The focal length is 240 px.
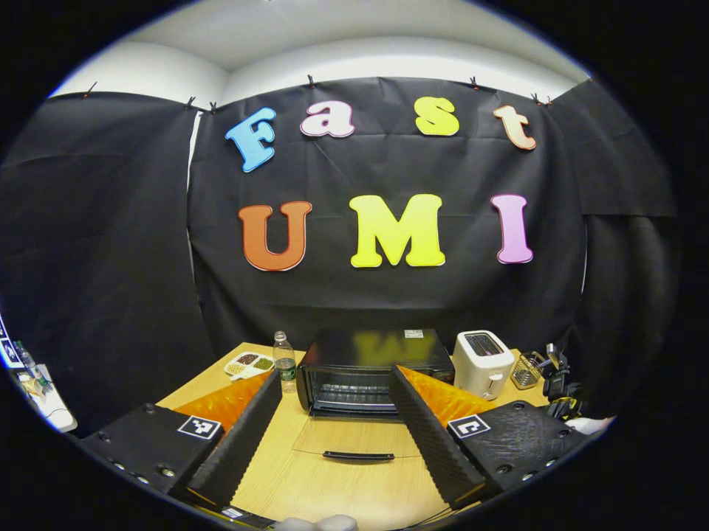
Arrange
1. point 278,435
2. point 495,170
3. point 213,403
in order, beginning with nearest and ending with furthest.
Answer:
point 213,403
point 278,435
point 495,170

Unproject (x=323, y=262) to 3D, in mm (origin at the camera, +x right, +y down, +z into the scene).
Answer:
(-117, -12, 895)

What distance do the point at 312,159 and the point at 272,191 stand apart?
8.55 inches

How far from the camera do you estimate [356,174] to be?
33.21 inches

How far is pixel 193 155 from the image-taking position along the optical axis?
0.876m

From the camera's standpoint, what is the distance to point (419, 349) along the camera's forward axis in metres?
0.511

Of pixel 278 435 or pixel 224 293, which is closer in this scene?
pixel 278 435

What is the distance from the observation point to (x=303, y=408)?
0.484 meters

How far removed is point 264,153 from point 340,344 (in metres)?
0.902

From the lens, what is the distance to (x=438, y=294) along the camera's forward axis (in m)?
0.861

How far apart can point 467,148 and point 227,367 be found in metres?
1.314

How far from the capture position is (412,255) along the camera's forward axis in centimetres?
86.3

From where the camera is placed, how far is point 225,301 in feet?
3.170

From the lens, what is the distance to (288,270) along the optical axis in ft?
2.984

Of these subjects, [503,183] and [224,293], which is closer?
[503,183]

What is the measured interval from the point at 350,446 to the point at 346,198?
2.922ft

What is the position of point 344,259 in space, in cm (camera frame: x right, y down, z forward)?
(-3.7, -2.7, 88.6)

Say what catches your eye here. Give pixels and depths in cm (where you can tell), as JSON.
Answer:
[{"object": "divided snack tray", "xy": [249, 363], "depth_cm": 68.6}, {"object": "white toaster", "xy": [483, 363], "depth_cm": 46.4}, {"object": "black electric oven", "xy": [371, 369], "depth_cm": 43.9}, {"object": "water bottle", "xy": [285, 361]}]
